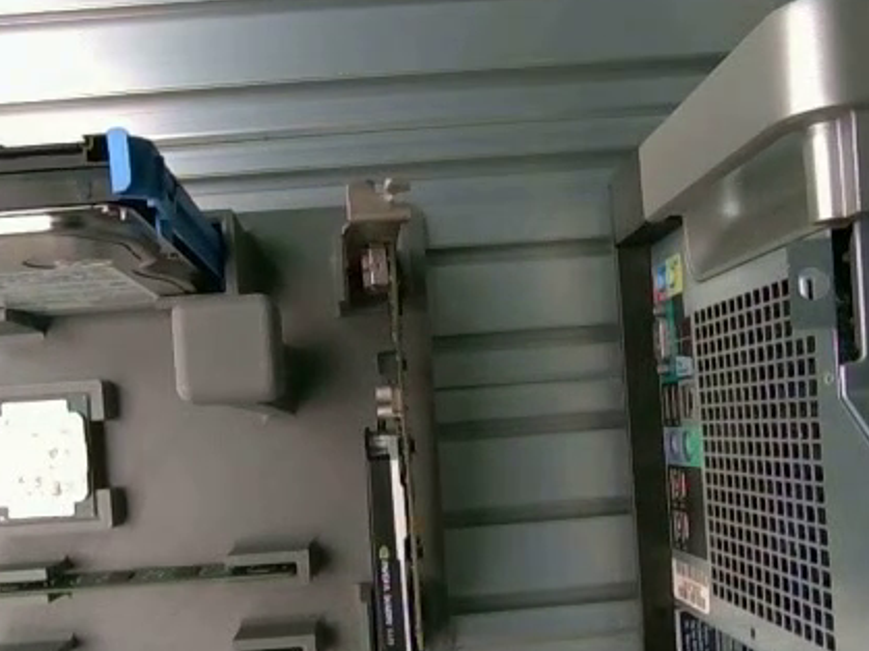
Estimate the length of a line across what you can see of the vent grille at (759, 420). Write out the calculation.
True span ≈ 11.0 cm
Edge pixels: (751, 291), (774, 622)
Span in pixels = √((774 - 751)² + (622 - 291)²) = 332 px
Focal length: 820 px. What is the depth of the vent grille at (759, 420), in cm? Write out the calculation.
Distance from the camera = focal length · true span / span in pixels = 820 · 11.0 / 332 = 27.2 cm
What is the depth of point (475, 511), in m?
0.37
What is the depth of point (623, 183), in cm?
33.9
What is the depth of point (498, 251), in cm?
37.1
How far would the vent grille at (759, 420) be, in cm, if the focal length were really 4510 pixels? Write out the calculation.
Distance from the camera = focal length · true span / span in pixels = 4510 · 11.0 / 332 = 149.4 cm
